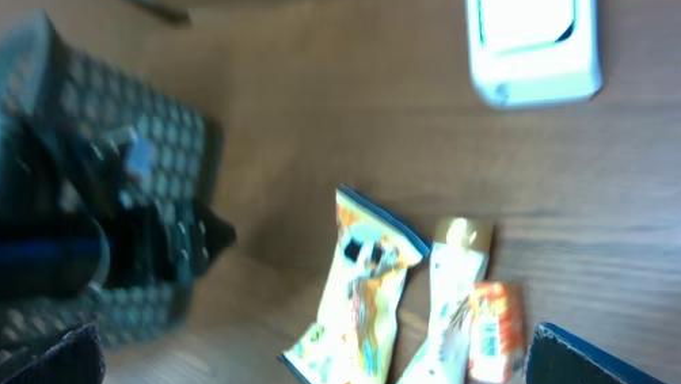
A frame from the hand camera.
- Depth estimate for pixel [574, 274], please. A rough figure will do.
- Estimated at 36 centimetres.
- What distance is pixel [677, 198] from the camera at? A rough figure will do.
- I'd estimate 33 centimetres.
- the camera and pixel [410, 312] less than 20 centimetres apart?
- No
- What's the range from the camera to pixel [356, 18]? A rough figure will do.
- Roughly 55 centimetres.
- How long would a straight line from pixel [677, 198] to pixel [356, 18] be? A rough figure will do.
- roughly 38 centimetres
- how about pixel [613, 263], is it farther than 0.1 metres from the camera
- Yes
